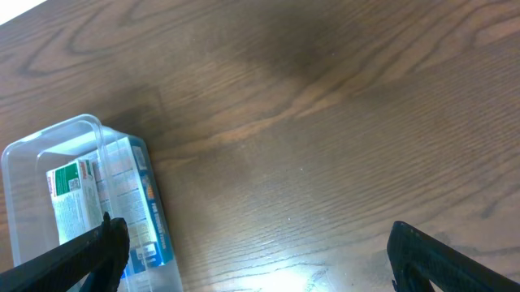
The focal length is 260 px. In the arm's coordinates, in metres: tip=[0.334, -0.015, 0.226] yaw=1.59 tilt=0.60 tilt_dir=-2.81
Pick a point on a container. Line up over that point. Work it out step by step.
Container: at (44, 151)
Where the gripper would land: (297, 199)
Offset right in the picture ≈ -0.301 m
Offset up in the picture ≈ 0.055 m
Picture right, in the arm's axes = (cos(yaw), sin(yaw)) = (cos(1.59), sin(1.59)) = (-0.019, 1.000)
Picture up, in the arm's axes = (-sin(yaw), cos(yaw)) = (-1.000, -0.019)
Move = offset right × picture right + offset up × picture up = -0.301 × (-0.019, 1.000) + 0.055 × (-1.000, -0.019) = (-0.049, -0.302) m
Goal = tip + move = (0.334, -0.015) + (-0.049, -0.302) = (0.285, -0.317) m
Distance to move = √((-0.049)² + (-0.302)²) = 0.306 m
Lined up already (within 0.02 m)? 0.306 ≥ 0.02, so no
